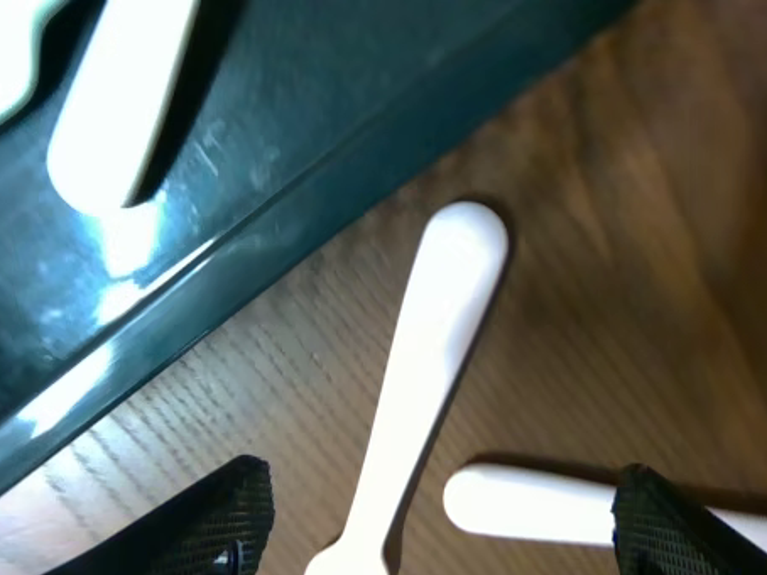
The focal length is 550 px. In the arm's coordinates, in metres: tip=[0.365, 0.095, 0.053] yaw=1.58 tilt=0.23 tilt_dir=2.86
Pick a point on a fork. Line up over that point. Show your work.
Fork: at (419, 362)
Where the gripper would land: (425, 375)
Offset right in the image ≈ -0.001 m
Offset up in the image ≈ 0.005 m
Image right, in the arm's axes = (cos(yaw), sin(yaw)) = (cos(1.58), sin(1.58)) = (-0.009, 1.000)
Image up, in the arm's axes = (-sin(yaw), cos(yaw)) = (-1.000, -0.009)
Move = offset right × image right + offset up × image up = -0.001 × (-0.009, 1.000) + 0.005 × (-1.000, -0.009) = (-0.005, -0.001) m
Goal = tip + move = (0.365, 0.095) + (-0.005, -0.001) = (0.360, 0.094) m
Distance to move = √((-0.005)² + (-0.001)²) = 0.005 m
Lined up before moving (within 0.02 m)? 0.005 < 0.02, so yes
